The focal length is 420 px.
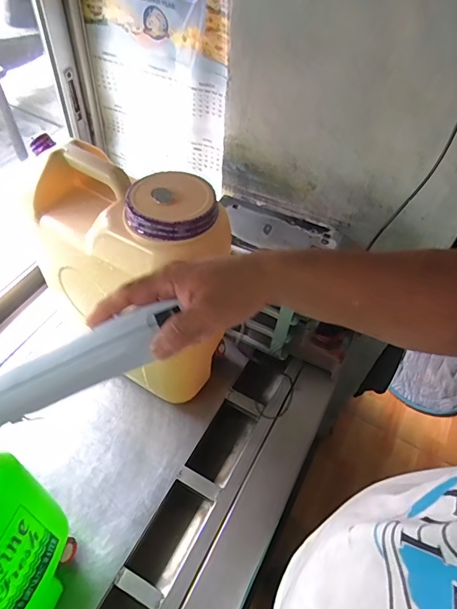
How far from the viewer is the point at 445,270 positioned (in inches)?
14.00

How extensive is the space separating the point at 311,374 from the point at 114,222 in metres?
0.506

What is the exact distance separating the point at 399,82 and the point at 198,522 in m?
0.727

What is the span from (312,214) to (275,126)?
0.168m

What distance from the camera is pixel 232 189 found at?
813 mm

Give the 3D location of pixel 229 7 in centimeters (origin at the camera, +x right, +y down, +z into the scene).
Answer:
(0.2, -43.4, 61.7)

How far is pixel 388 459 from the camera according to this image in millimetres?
1329

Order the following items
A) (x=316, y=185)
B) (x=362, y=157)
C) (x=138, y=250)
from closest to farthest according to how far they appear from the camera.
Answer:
(x=138, y=250) → (x=362, y=157) → (x=316, y=185)

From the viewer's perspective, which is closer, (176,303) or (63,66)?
(176,303)

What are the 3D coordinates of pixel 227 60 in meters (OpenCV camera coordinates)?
(-0.002, -0.392, 0.678)

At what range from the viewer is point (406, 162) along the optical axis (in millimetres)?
628

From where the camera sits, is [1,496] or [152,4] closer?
[1,496]

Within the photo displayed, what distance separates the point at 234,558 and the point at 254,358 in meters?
0.358

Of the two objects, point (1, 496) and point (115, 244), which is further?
point (115, 244)

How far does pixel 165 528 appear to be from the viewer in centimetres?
74.2

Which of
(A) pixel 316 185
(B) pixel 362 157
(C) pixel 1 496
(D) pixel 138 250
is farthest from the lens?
(A) pixel 316 185

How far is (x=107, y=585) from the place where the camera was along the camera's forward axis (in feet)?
2.057

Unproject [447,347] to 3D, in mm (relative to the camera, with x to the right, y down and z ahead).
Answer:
(194, 38, 373)

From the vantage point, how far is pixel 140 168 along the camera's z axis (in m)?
0.945

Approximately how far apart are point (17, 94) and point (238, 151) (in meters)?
1.648

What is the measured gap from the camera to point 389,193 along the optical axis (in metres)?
0.675

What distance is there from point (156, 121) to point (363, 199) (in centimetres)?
43.9

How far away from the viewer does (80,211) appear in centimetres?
60.0
